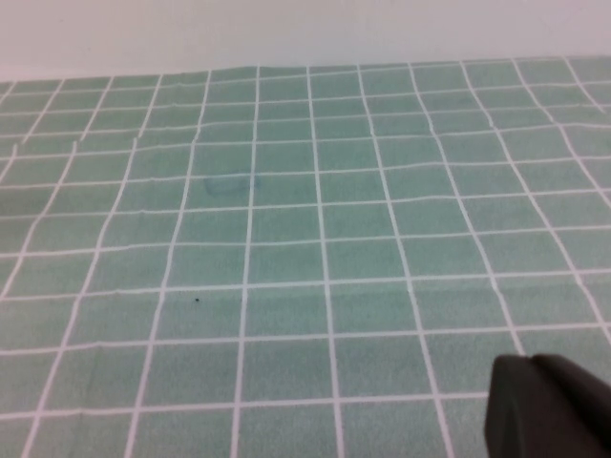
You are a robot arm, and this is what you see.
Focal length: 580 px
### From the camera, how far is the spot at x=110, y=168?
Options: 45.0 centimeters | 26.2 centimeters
45.0 centimeters

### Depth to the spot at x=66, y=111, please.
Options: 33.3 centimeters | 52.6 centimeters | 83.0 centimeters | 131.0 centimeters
52.6 centimeters

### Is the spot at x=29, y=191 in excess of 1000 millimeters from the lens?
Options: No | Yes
No

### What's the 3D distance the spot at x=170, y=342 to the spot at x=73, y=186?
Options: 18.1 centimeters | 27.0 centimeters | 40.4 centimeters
18.1 centimeters

